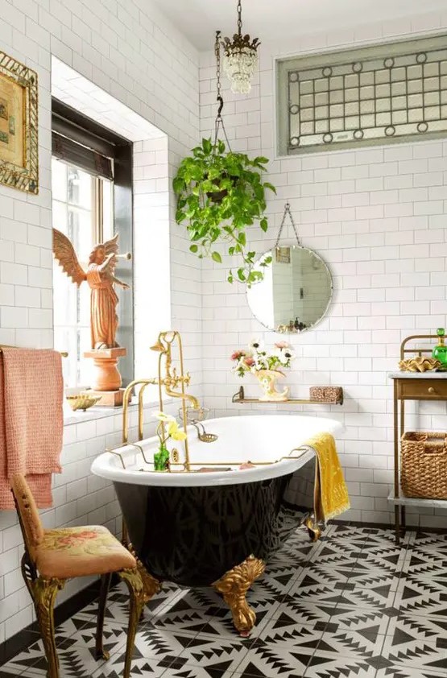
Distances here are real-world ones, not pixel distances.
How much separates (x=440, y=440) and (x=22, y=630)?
2875 millimetres

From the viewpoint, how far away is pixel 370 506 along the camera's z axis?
4773mm

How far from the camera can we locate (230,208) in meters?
4.65

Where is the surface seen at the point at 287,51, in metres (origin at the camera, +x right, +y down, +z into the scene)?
(0.48, -2.13, 4.97)

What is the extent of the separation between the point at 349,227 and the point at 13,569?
10.5 feet

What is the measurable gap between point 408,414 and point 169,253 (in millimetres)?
2014

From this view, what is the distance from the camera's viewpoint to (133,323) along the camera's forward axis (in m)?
4.66

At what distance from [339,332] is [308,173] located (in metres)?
1.19

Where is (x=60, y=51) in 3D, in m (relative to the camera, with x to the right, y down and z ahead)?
(-0.81, -1.44, 3.35)

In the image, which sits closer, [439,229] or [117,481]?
[117,481]

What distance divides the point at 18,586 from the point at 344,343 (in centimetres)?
280

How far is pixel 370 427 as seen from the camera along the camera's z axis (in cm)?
477

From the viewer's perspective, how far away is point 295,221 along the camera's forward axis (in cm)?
497

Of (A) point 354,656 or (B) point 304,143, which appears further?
(B) point 304,143

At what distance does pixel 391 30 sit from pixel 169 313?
2544 millimetres

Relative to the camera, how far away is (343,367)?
191 inches

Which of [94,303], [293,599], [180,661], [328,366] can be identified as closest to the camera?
[180,661]

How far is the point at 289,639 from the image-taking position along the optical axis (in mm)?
2975

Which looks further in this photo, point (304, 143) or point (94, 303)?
point (304, 143)

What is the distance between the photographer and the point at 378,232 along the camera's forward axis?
4.76 m

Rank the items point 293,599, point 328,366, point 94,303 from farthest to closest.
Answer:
point 328,366, point 94,303, point 293,599

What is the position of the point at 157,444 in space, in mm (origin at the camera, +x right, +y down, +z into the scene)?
(-367, 589, 3719)

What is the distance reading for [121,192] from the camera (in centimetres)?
468
